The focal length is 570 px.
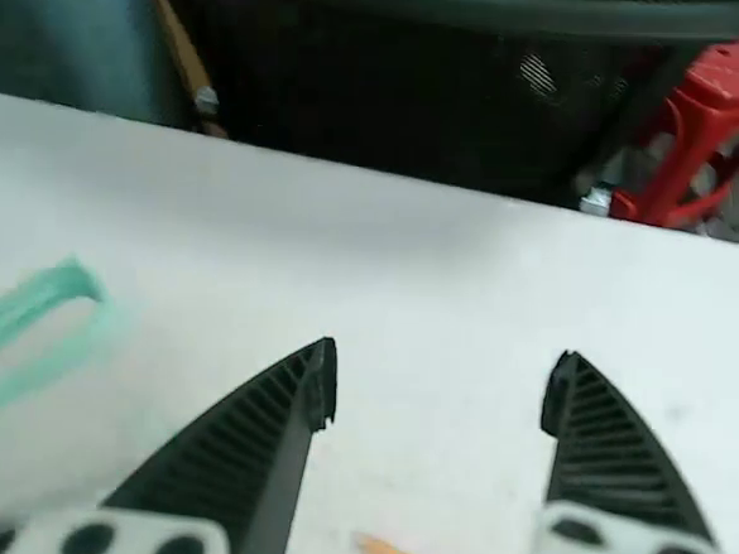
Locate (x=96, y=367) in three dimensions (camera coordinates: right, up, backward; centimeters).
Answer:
(-18.9, -6.3, -39.8)

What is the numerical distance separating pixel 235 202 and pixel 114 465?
0.23 metres

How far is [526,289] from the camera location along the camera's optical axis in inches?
17.25

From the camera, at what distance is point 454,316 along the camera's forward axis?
424 millimetres

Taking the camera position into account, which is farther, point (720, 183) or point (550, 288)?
point (720, 183)

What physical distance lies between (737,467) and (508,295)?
0.592ft

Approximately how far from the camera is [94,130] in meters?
0.54

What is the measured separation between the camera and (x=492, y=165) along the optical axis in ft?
1.75

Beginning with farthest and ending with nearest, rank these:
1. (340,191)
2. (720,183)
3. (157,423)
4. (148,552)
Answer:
1. (720,183)
2. (340,191)
3. (157,423)
4. (148,552)

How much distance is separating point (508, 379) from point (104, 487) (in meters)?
0.27

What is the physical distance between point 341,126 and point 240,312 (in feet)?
0.69

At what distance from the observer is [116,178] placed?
506 mm

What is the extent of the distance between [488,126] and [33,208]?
394 millimetres

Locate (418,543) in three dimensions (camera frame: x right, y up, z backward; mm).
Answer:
(29, -154, -334)

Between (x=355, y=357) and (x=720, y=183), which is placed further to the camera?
(x=720, y=183)

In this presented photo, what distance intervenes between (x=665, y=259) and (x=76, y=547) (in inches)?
18.62

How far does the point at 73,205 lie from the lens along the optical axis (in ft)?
1.60

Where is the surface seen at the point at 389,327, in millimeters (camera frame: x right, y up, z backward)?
(15, -37, -418)

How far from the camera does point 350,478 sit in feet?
1.16

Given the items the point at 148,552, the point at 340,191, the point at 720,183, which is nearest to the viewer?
the point at 148,552

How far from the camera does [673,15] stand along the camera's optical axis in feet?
1.16

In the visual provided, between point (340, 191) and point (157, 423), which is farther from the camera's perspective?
point (340, 191)

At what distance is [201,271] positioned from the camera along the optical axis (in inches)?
17.59
